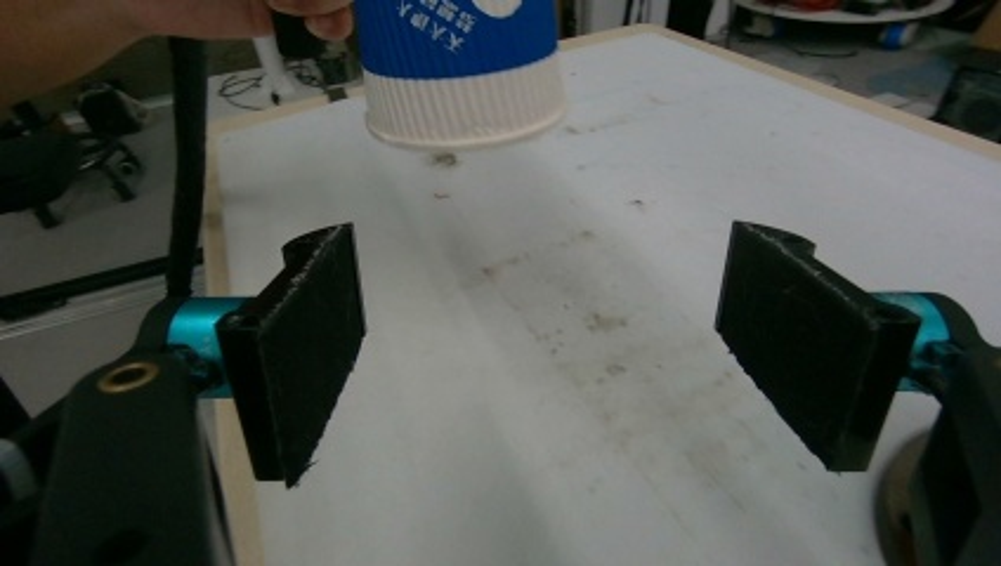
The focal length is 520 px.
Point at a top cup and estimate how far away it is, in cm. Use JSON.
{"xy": [463, 86], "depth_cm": 16.2}
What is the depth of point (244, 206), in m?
0.377
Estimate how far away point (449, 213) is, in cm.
35.1
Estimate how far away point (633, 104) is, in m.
0.465
